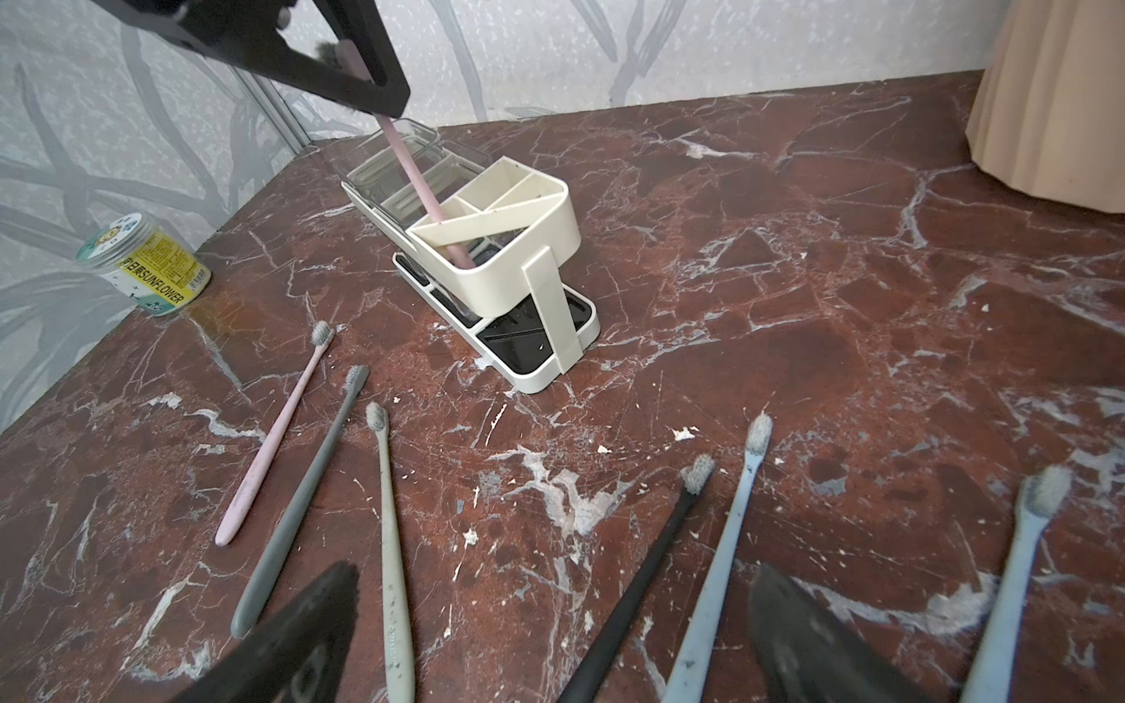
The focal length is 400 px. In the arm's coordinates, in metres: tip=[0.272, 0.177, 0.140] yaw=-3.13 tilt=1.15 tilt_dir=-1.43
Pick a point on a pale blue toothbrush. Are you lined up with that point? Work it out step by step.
Pale blue toothbrush: at (724, 547)
Going straight down, the gripper lands at: (620, 636)
Offset right in the image ~ 0.055 m
Offset up in the image ~ 0.034 m
Image right, in the arm's axes = (cos(yaw), sin(yaw)) = (cos(-3.13), sin(-3.13)) = (-1.000, -0.012)
Image up, in the arm's axes = (-sin(yaw), cos(yaw)) = (0.012, -1.000)
Move = offset right * image right + offset up * image up = 0.055 * (-1.000, -0.012) + 0.034 * (0.012, -1.000) = (-0.055, -0.035) m
New position = tip + move = (0.272, 0.177) + (-0.055, -0.035) = (0.217, 0.142) m
Length of the move = sqrt((-0.055)**2 + (-0.035)**2) = 0.065 m
Lined up (within 0.02 m)? 0.065 >= 0.02, so no
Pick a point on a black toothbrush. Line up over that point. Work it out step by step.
Black toothbrush: at (638, 579)
Going straight down, the gripper lands at: (620, 636)
Offset right in the image ~ 0.011 m
Offset up in the image ~ 0.023 m
Image right, in the arm's axes = (cos(yaw), sin(yaw)) = (cos(-3.13), sin(-3.13)) = (-1.000, -0.012)
Image up, in the arm's axes = (-sin(yaw), cos(yaw)) = (0.012, -1.000)
Move = offset right * image right + offset up * image up = 0.011 * (-1.000, -0.012) + 0.023 * (0.012, -1.000) = (-0.011, -0.023) m
New position = tip + move = (0.272, 0.177) + (-0.011, -0.023) = (0.261, 0.154) m
Length of the move = sqrt((-0.011)**2 + (-0.023)**2) = 0.025 m
Lined up to begin with (within 0.02 m)? 0.025 >= 0.02, so no
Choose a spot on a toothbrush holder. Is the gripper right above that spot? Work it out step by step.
Toothbrush holder: at (547, 226)
Going straight down, the gripper lands at: (620, 636)
Offset right in the image ~ -0.010 m
Offset up in the image ~ 0.166 m
Image right, in the arm's axes = (cos(yaw), sin(yaw)) = (cos(-3.13), sin(-3.13)) = (-1.000, -0.012)
Image up, in the arm's axes = (-sin(yaw), cos(yaw)) = (0.012, -1.000)
Move = offset right * image right + offset up * image up = -0.010 * (-1.000, -0.012) + 0.166 * (0.012, -1.000) = (0.012, -0.166) m
New position = tip + move = (0.272, 0.177) + (0.012, -0.166) = (0.284, 0.011) m
Length of the move = sqrt(0.012**2 + (-0.166)**2) = 0.166 m
Lined up (within 0.02 m)? 0.166 >= 0.02, so no
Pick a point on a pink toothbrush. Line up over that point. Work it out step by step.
Pink toothbrush: at (420, 182)
Going straight down, the gripper lands at: (620, 636)
Offset right in the image ~ -0.076 m
Offset up in the image ~ 0.187 m
Image right, in the arm's axes = (cos(yaw), sin(yaw)) = (cos(-3.13), sin(-3.13)) = (-1.000, -0.012)
Image up, in the arm's axes = (-sin(yaw), cos(yaw)) = (0.012, -1.000)
Move = offset right * image right + offset up * image up = -0.076 * (-1.000, -0.012) + 0.187 * (0.012, -1.000) = (0.078, -0.186) m
New position = tip + move = (0.272, 0.177) + (0.078, -0.186) = (0.350, -0.009) m
Length of the move = sqrt(0.078**2 + (-0.186)**2) = 0.202 m
Lined up to begin with (within 0.02 m)? 0.202 >= 0.02, so no
